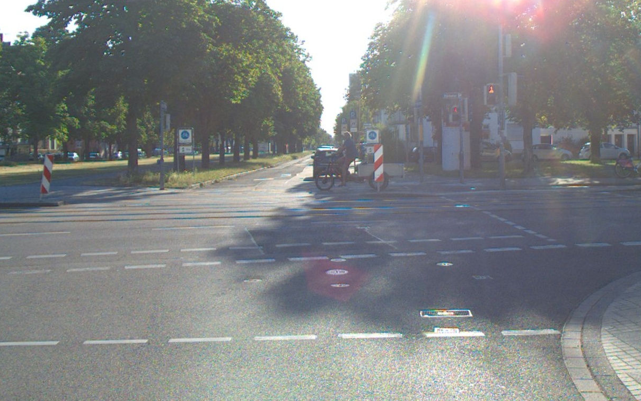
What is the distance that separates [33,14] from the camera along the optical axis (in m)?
37.6

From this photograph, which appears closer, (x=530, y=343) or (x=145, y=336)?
(x=530, y=343)

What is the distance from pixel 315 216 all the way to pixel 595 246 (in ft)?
21.6

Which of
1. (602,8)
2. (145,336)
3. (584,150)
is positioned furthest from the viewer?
(584,150)

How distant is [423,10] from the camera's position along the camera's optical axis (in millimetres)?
44677

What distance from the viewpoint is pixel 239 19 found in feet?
151

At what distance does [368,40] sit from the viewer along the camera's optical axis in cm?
5598

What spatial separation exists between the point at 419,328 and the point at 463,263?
3690 millimetres

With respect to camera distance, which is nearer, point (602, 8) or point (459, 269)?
point (459, 269)

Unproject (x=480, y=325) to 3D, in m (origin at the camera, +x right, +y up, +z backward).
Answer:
(1.40, -1.05, -7.47)

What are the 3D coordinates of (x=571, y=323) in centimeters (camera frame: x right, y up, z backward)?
(221, -103, -748)

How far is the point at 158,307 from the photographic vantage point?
8639mm

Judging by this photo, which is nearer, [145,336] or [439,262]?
[145,336]

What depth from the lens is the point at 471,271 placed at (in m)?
10.4

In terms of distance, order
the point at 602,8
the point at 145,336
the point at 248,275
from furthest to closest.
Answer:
the point at 602,8 → the point at 248,275 → the point at 145,336

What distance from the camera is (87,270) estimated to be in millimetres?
11170

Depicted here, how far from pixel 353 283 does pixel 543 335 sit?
10.2 feet

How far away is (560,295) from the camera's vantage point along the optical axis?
873cm

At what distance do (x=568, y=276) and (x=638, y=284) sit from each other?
86 cm

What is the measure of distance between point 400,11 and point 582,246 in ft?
120

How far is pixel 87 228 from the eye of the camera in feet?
52.8

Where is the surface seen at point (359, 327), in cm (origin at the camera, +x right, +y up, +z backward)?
(35, -105, -755)

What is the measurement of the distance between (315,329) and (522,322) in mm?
1837
